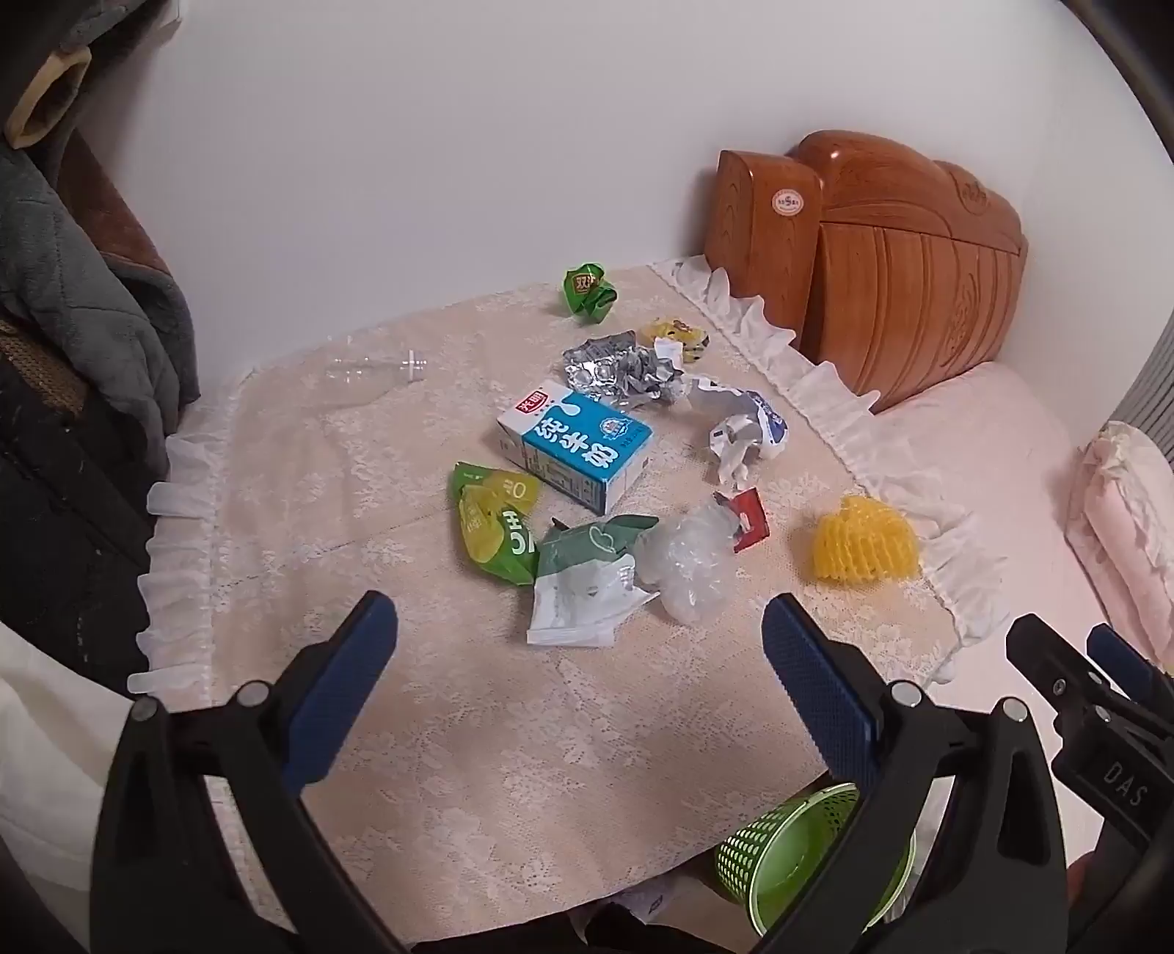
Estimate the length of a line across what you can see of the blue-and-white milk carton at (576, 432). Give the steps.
Actual span ≈ 7.3 cm
Opposite edges: (546, 482), (595, 401)
Span in the image = √((595 − 546)² + (482 − 401)²) = 95 px
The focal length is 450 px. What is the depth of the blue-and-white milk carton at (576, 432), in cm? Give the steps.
Depth = focal length × actual span / span in the image = 450 × 7.3 / 95 = 34.6 cm
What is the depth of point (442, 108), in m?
0.34
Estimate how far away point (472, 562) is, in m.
0.31
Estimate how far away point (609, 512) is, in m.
0.34
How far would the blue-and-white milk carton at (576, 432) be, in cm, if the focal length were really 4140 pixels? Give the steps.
Depth = focal length × actual span / span in the image = 4140 × 7.3 / 95 = 318.1 cm
